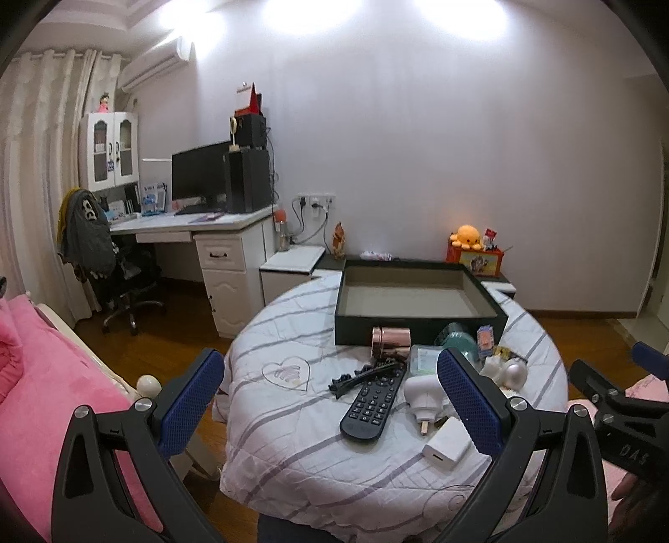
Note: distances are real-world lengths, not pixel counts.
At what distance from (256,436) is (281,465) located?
0.048 metres

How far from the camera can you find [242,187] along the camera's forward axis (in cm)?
131.4

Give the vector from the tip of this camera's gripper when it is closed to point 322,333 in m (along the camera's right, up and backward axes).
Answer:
(-0.010, -0.060, -0.283)

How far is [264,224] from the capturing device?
1458 millimetres

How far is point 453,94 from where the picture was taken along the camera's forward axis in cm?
116.2

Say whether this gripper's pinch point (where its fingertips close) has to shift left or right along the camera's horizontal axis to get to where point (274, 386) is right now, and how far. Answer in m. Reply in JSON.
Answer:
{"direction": "left", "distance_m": 0.070}

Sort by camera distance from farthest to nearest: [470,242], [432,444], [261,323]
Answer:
1. [470,242]
2. [261,323]
3. [432,444]

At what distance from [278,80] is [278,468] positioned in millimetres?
1886

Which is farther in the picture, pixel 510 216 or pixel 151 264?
pixel 151 264

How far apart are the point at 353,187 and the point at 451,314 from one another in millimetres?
1248

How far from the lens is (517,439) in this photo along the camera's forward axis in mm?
46

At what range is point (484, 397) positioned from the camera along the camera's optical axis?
0.069 m

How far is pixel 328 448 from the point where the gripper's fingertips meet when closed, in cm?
17.0

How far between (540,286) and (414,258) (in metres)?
1.079

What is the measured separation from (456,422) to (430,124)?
1.580 metres

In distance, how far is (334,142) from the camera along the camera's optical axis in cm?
144.1

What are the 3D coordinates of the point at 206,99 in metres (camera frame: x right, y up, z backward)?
(-0.916, 1.324, -1.443)

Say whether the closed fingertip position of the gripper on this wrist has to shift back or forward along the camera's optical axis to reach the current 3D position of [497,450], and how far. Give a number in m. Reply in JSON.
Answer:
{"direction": "back", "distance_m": 0.078}

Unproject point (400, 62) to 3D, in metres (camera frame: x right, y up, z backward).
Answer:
(0.446, 1.324, -1.148)

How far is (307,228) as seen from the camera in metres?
1.685

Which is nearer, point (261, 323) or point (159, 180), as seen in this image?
point (261, 323)

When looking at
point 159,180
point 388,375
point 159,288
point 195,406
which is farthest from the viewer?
point 159,288

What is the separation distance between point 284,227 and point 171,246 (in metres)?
1.192

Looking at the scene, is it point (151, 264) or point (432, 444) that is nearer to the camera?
point (432, 444)

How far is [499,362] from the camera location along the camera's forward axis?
0.263 metres

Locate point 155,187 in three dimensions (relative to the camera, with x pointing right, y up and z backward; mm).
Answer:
(-1510, 769, -1790)

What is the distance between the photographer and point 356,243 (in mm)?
1665
